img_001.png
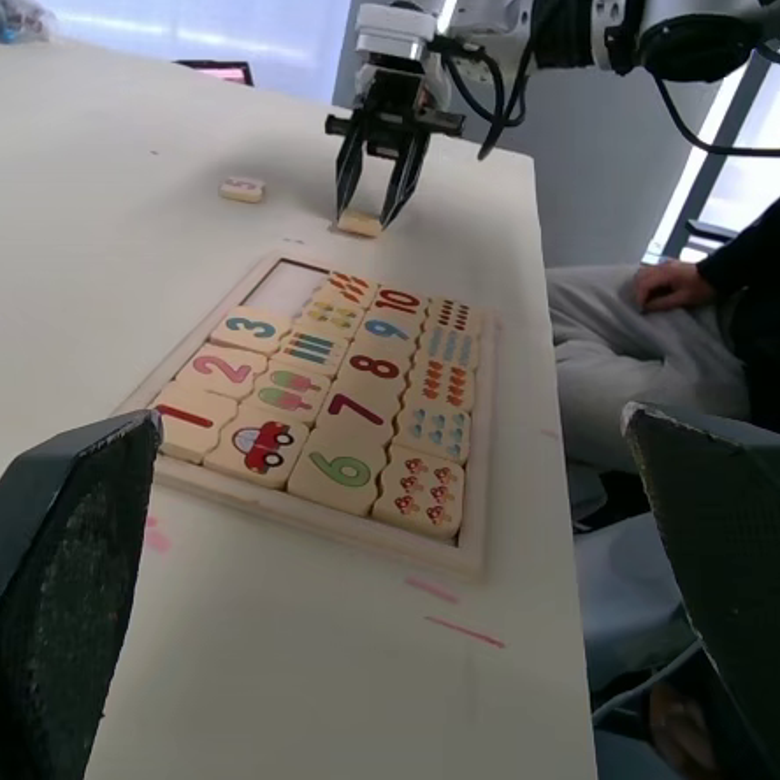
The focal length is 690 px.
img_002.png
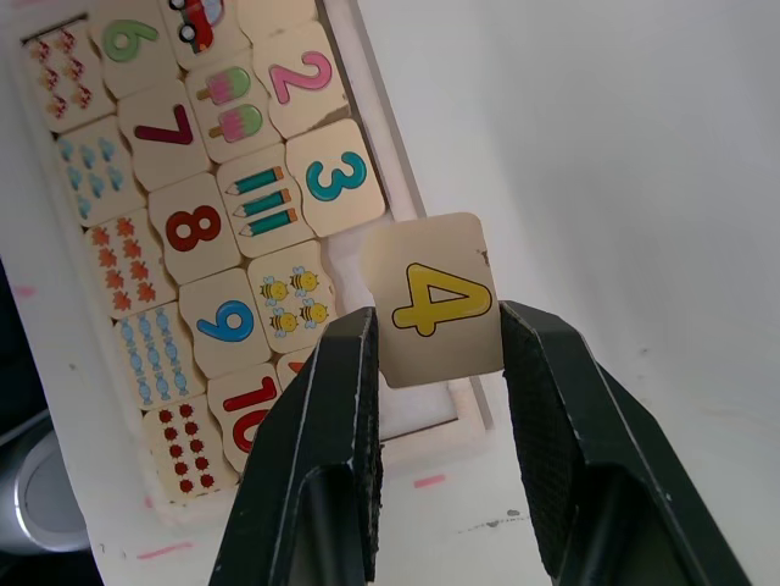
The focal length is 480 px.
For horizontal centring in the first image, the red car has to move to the right.
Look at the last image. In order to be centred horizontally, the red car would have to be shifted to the right.
